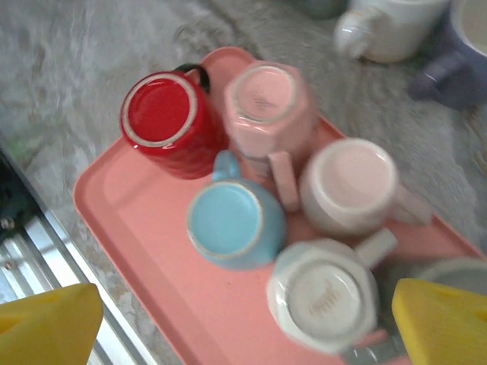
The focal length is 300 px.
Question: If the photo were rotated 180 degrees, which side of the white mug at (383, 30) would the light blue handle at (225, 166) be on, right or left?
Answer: Right

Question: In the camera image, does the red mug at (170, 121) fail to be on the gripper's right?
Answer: Yes

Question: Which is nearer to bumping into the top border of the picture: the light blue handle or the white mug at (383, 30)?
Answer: The white mug

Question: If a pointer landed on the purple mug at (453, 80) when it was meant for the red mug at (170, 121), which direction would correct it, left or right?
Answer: Left

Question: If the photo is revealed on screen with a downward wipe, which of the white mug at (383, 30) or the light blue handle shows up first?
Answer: The white mug

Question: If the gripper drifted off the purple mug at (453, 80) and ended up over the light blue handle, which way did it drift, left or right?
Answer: Left

